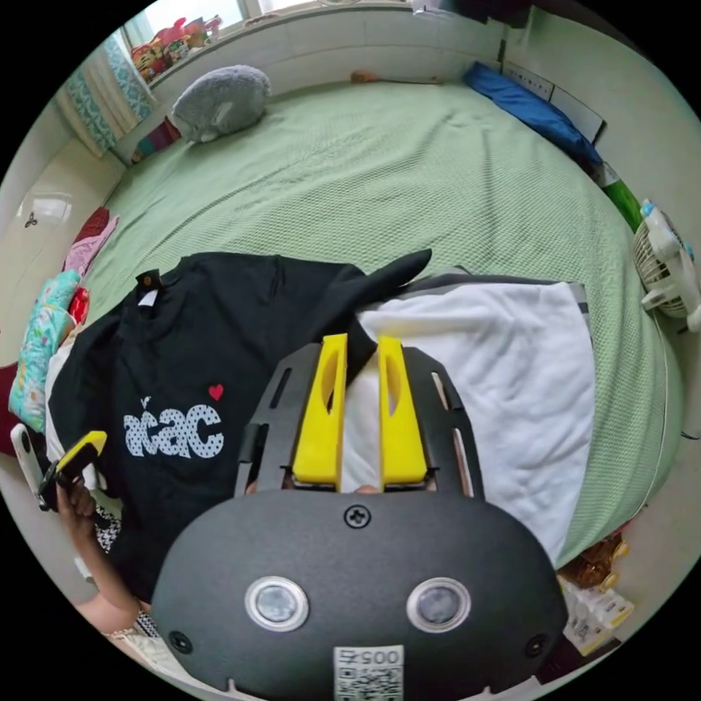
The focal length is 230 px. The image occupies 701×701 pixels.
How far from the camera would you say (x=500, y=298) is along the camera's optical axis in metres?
0.17

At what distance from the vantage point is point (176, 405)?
29.9cm

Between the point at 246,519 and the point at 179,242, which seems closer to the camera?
the point at 246,519

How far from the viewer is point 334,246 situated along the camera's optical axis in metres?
0.31

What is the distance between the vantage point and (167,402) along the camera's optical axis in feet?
0.99

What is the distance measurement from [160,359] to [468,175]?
66.7 cm

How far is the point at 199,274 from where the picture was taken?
33.3 centimetres

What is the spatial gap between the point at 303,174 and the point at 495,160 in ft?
1.41

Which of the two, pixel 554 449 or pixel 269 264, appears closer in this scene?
pixel 554 449

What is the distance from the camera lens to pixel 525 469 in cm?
15.0

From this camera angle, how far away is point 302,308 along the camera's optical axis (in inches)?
11.14

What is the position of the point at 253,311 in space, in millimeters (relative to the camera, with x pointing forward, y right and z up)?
(297, -136, 54)

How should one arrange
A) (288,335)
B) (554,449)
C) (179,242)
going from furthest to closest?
(179,242)
(288,335)
(554,449)

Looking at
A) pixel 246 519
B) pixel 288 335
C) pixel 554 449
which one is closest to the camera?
pixel 246 519

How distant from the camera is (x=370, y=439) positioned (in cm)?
18.0

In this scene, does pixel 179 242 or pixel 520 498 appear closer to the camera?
pixel 520 498

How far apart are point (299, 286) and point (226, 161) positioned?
604 millimetres

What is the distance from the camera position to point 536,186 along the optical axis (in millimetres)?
296

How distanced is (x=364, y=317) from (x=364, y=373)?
50 millimetres

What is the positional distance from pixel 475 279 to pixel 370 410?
0.15 meters

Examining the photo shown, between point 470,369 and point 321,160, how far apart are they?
513mm

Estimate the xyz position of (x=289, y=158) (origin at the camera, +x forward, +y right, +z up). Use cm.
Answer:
(41.4, -15.4, 45.7)

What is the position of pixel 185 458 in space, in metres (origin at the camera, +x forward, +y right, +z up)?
(0.273, -0.258, -0.166)
